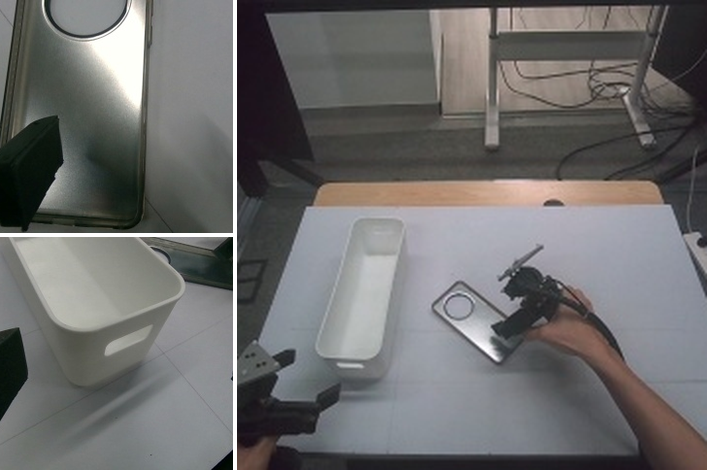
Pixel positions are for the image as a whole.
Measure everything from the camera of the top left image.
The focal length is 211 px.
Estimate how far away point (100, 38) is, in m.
0.13
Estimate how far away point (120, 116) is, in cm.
11.7
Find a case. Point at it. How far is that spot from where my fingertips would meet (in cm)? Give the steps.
Where the fingertips would meet: pixel (146, 132), depth ≈ 11.2 cm
Case: pixel (84, 112), depth ≈ 11.9 cm
Forward = object depth - fingertip depth = 11.9 - 11.2 = 0.7 cm
Right of the fingertips ≈ -3.4 cm
Down from the fingertips ≈ -1.1 cm
Straight-line distance = sqrt(forward^2 + right^2 + down^2) = sqrt(0.7^2 + (-3.4)^2 + (-1.1)^2) = 3.6 cm
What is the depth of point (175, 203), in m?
0.11
